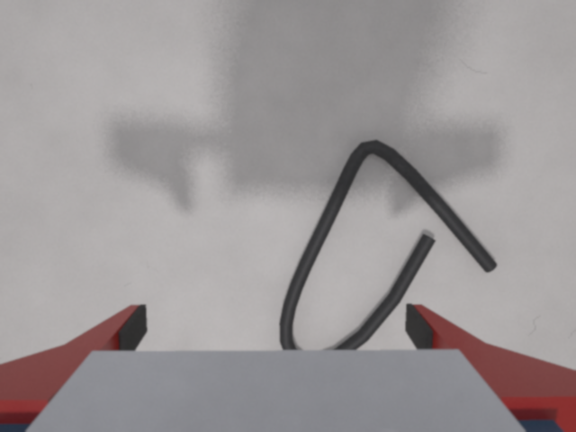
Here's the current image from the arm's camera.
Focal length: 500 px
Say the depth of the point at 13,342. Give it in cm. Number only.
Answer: 24.2
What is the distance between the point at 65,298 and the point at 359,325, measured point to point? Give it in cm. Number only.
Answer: 14.2
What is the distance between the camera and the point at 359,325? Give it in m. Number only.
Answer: 0.240
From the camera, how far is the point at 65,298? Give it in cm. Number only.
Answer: 23.8
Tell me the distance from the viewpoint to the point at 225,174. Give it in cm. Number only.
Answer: 22.8
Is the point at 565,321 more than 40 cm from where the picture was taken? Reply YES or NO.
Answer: NO.
